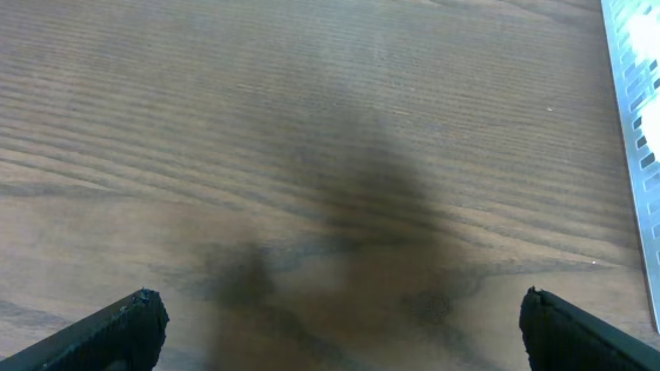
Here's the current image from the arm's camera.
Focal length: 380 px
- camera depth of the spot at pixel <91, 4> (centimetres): 26.3
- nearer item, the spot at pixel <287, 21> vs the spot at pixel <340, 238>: spot at pixel <340, 238>
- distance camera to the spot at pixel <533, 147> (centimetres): 22.6
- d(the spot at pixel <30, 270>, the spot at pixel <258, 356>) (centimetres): 11.8
